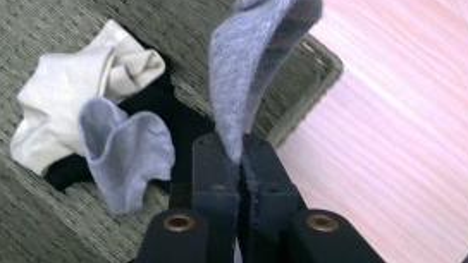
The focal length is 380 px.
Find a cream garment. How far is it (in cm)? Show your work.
Position in the image: (114, 67)
Edge pixels: (12, 156), (130, 36)
Size in the image = sqrt((130 - 12)^2 + (156 - 36)^2) = 168 px
Physical size ≈ 14.5 cm
Distance from the camera = focal length * physical size / size in the image = 380 * 14.5 / 168 = 32.8 cm
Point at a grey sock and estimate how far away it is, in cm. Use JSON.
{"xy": [128, 145], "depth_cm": 28.4}
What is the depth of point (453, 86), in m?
0.341
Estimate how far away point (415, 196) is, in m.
0.330
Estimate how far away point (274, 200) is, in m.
0.080
